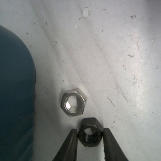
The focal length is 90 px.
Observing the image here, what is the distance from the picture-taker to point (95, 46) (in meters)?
0.09

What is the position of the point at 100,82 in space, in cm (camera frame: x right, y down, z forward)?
(2.1, 0.2, 9.3)

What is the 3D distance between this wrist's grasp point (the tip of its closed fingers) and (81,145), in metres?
0.02

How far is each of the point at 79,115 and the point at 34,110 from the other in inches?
1.94

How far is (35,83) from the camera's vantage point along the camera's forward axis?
9.8cm

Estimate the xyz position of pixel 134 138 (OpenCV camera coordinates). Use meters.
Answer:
(0.060, 0.060, 0.096)

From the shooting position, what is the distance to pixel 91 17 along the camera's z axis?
0.284 feet

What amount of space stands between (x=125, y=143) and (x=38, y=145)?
0.10 m

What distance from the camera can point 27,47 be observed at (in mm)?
95

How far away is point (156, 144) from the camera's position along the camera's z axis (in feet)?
0.31

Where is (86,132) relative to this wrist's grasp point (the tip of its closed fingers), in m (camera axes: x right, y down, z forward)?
(0.000, 0.003, 0.002)

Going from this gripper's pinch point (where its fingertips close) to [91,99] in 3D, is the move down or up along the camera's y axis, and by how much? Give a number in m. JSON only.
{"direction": "up", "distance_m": 0.032}

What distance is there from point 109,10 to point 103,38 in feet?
0.08

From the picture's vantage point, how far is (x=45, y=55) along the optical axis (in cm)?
9.5

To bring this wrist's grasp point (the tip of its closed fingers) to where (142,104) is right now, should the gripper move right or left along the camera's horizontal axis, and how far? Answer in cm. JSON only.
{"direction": "right", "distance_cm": 5.8}

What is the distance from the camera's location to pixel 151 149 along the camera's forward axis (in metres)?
0.10

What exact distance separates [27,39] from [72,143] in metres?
0.10

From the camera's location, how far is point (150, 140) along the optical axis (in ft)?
0.31

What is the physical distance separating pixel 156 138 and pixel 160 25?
11.0 cm

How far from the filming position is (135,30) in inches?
3.31

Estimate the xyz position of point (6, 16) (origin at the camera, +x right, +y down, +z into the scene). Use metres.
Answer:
(-0.072, -0.059, 0.094)

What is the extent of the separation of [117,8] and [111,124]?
109mm
